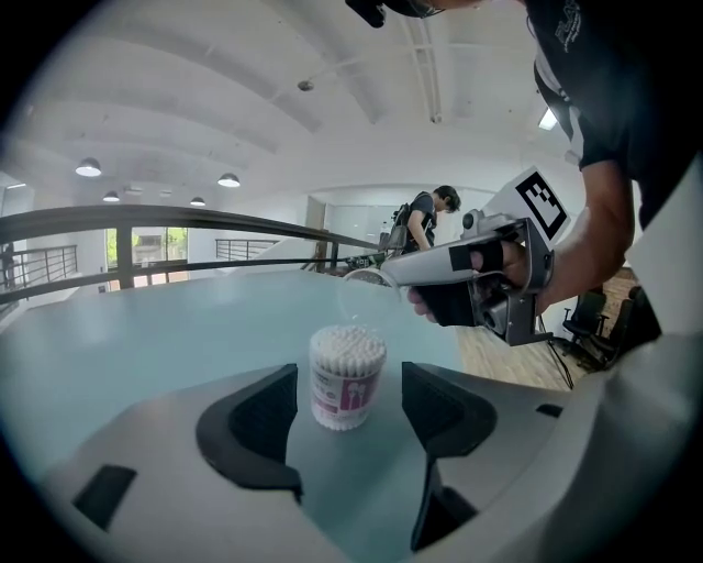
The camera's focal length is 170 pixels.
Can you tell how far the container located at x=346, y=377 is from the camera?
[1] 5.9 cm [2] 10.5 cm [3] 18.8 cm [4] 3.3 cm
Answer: [2]
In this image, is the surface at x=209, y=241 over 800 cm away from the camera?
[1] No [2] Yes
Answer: [1]
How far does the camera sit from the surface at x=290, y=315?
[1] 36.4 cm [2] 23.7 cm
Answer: [1]
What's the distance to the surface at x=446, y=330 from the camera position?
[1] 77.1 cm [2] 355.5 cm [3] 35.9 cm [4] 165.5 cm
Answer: [3]
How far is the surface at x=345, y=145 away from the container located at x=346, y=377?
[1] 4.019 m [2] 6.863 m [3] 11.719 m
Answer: [1]
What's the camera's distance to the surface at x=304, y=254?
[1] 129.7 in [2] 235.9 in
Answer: [1]
